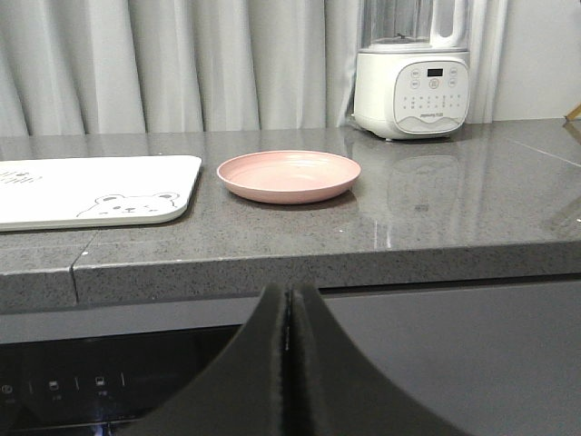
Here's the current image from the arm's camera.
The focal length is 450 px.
Is the spot at pixel (400, 55) nearer to the camera than the spot at pixel (211, 403), or the other way round?
=> the spot at pixel (211, 403)
camera to the spot at pixel (266, 340) distance pls
=> 0.083 m
depth from camera for the spot at pixel (271, 365)
=> 0.076 m
What's nearer the camera in this picture, the spot at pixel (278, 229) or the spot at pixel (331, 61)?
=> the spot at pixel (278, 229)
Estimate the camera's range to the spot at pixel (430, 283).
=> 0.474 m
